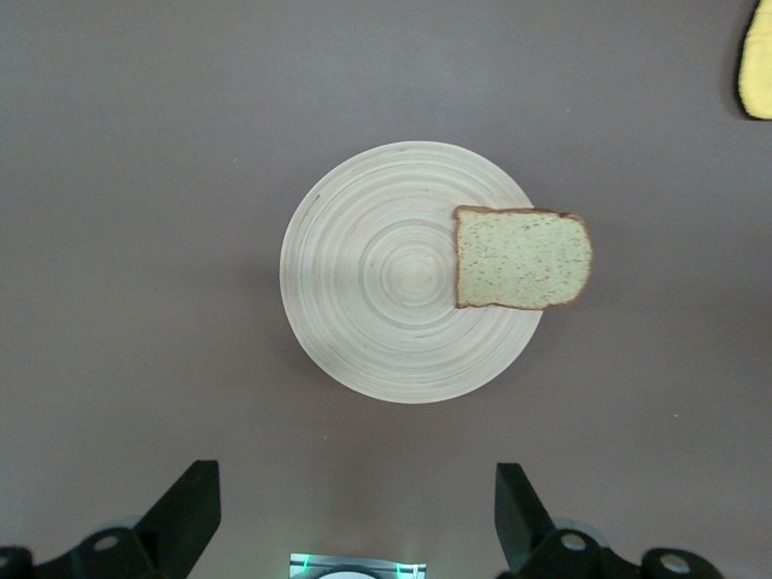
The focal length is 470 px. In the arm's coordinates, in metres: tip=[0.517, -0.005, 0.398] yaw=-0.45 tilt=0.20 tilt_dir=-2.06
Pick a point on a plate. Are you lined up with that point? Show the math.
Plate: at (368, 250)
Spot straight below the gripper: (382, 253)
Gap right in the image ≈ -0.015 m
Gap up in the image ≈ 0.004 m
Image right, in the arm's axes = (cos(yaw), sin(yaw)) = (cos(-0.45), sin(-0.45)) = (0.900, -0.435)
Image up, in the arm's axes = (-sin(yaw), cos(yaw)) = (0.435, 0.900)
Move = gap right · image right + gap up · image up = -0.015 · (0.900, -0.435) + 0.004 · (0.435, 0.900) = (-0.012, 0.010) m
New position = tip + move = (0.517, -0.005) + (-0.012, 0.010) = (0.505, 0.005) m
Length of the move = √((-0.012)² + 0.010²) = 0.016 m
Lined up (within 0.02 m)? 0.016 < 0.02, so yes
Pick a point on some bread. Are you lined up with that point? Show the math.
Bread: at (524, 258)
Spot straight below the gripper: (382, 253)
Gap right in the image ≈ 0.153 m
Gap up in the image ≈ -0.001 m
Image right, in the arm's axes = (cos(yaw), sin(yaw)) = (cos(-0.45), sin(-0.45)) = (0.900, -0.435)
Image up, in the arm's axes = (-sin(yaw), cos(yaw)) = (0.435, 0.900)
Move = gap right · image right + gap up · image up = 0.153 · (0.900, -0.435) + (-0.001) · (0.435, 0.900) = (0.137, -0.067) m
New position = tip + move = (0.517, -0.005) + (0.137, -0.067) = (0.654, -0.072) m
Length of the move = √(0.137² + (-0.067)²) = 0.153 m
Lined up (within 0.02 m)? 0.153 ≥ 0.02, so no
